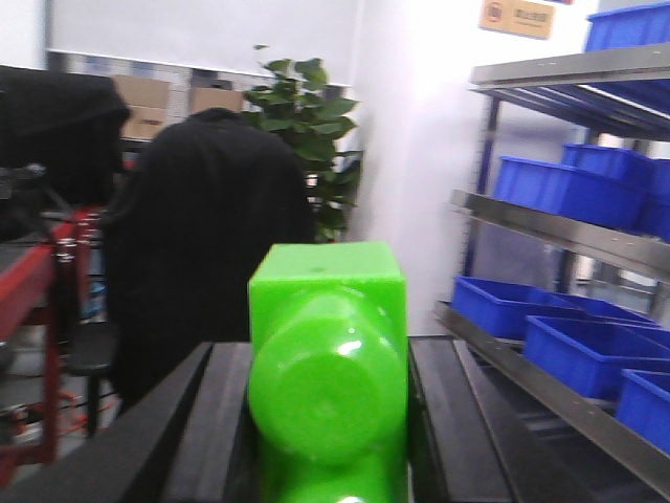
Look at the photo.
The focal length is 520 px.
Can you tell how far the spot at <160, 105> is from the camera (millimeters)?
2483

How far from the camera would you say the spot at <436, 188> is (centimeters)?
238.4

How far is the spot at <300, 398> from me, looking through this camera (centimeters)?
8.1

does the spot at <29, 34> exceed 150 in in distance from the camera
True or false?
False.

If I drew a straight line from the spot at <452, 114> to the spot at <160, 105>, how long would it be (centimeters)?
137.0

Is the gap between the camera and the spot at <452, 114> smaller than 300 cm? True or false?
True.

